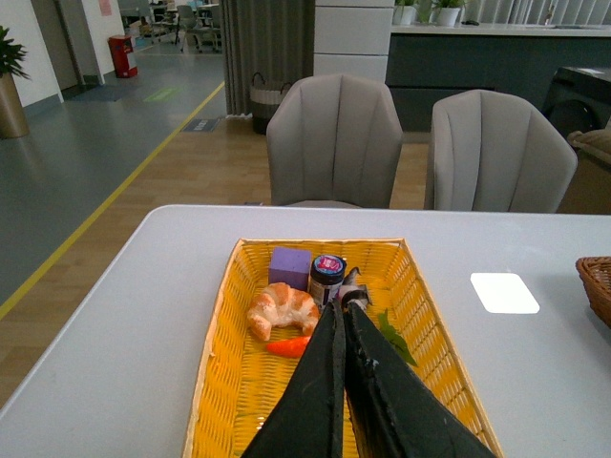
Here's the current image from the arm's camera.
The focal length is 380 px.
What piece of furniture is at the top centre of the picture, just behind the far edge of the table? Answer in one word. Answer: Chair
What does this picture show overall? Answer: A dark gripper reaches over a yellow tray holding a few assorted items on a white table, with grey chairs and an indoor room behind it.
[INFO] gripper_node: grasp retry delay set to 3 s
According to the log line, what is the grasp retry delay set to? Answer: The grasp retry delay is set to 3 s.
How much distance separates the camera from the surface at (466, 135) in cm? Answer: 114.5 centimeters
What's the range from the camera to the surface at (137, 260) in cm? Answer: 68.3 centimeters
